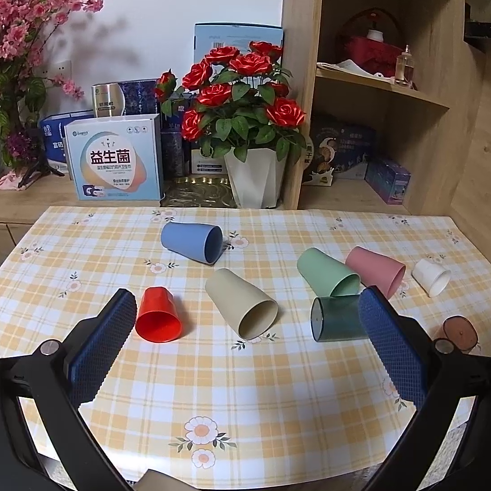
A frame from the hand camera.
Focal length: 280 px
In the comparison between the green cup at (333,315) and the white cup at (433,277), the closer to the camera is the green cup.
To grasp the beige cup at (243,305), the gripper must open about 0.064 metres.
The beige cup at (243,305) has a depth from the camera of 0.347 metres.
